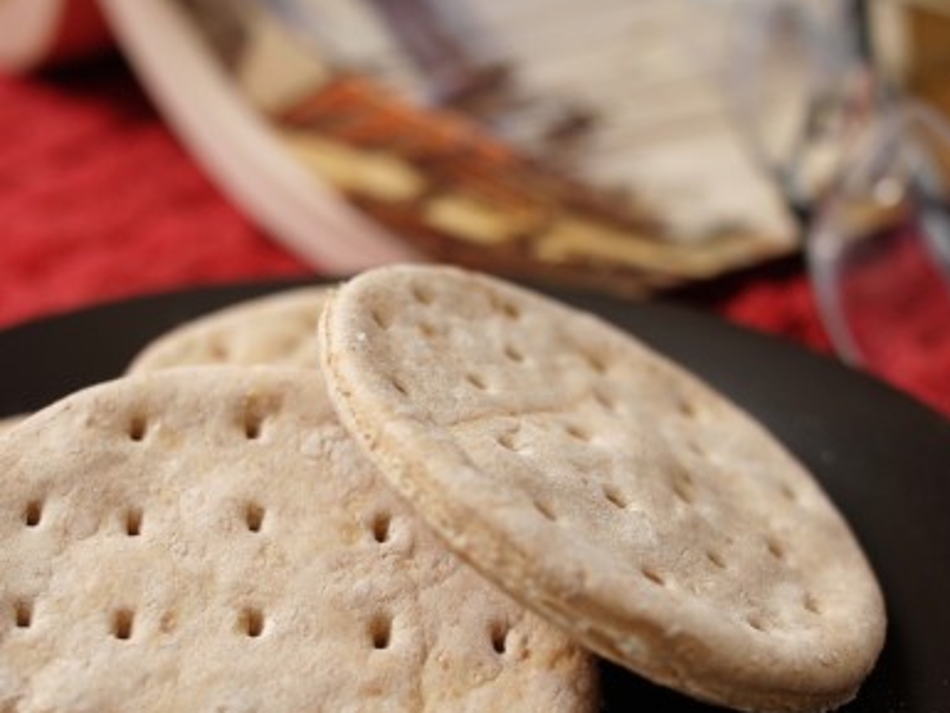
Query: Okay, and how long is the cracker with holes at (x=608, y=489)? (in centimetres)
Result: 8.0 cm end to end.
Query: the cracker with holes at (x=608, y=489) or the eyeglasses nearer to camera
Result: the cracker with holes
